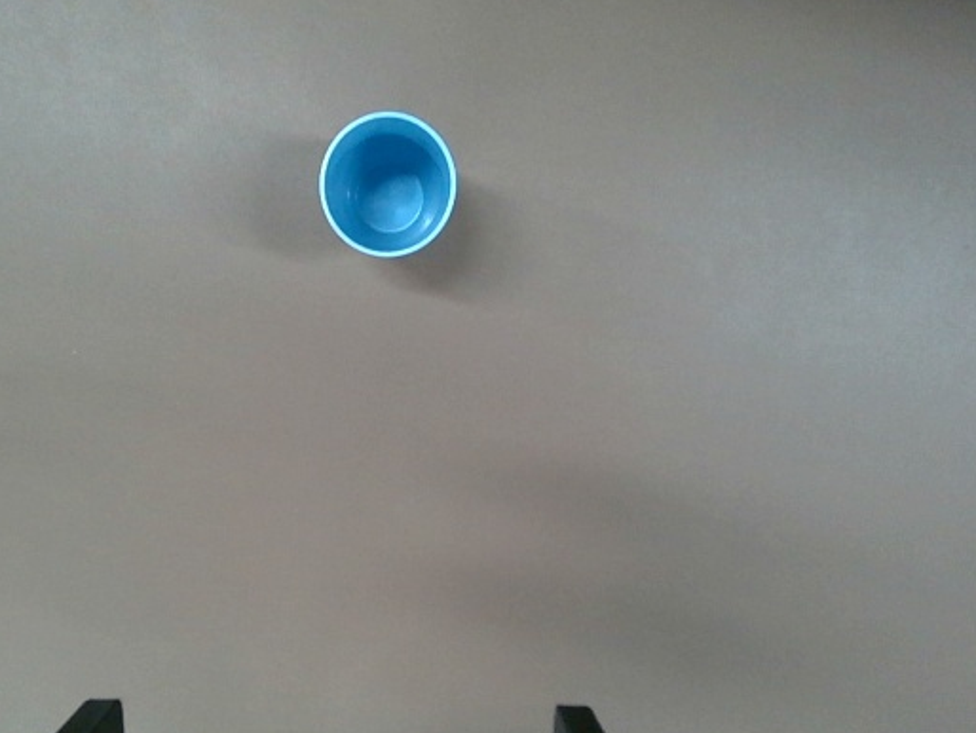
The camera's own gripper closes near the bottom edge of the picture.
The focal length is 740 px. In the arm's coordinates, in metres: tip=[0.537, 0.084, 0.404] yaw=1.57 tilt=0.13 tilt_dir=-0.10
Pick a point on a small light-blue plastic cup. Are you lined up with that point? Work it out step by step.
Small light-blue plastic cup: at (386, 183)
Spot straight below the gripper: (380, 403)
Gap right in the image ≈ 0.006 m
Gap up in the image ≈ 0.157 m
Image right, in the arm's axes = (cos(yaw), sin(yaw)) = (cos(1.57), sin(1.57)) = (0.001, 1.000)
Image up, in the arm's axes = (-sin(yaw), cos(yaw)) = (-1.000, 0.001)
Move = gap right × image right + gap up × image up = 0.006 × (0.001, 1.000) + 0.157 × (-1.000, 0.001) = (-0.157, 0.006) m
New position = tip + move = (0.537, 0.084) + (-0.157, 0.006) = (0.380, 0.090) m
Distance to move = √((-0.157)² + 0.006²) = 0.157 m
Lined up (within 0.02 m)? 0.157 ≥ 0.02, so no
